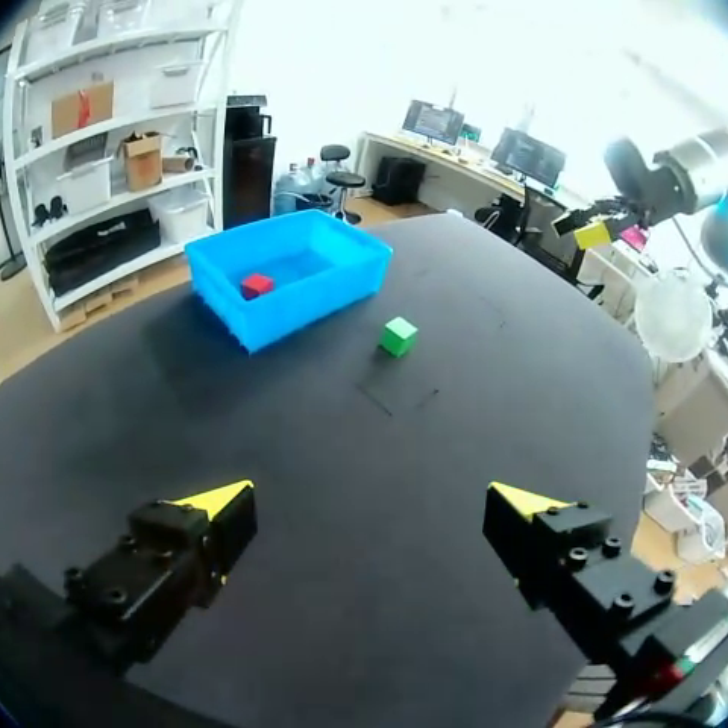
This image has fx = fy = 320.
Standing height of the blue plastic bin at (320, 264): 0.073 meters
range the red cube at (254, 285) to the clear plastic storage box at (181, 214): 1.531 meters
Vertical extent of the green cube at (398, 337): 0.029 meters
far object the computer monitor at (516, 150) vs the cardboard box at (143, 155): the computer monitor
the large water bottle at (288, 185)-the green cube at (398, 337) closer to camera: the green cube
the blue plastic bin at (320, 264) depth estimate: 0.472 meters
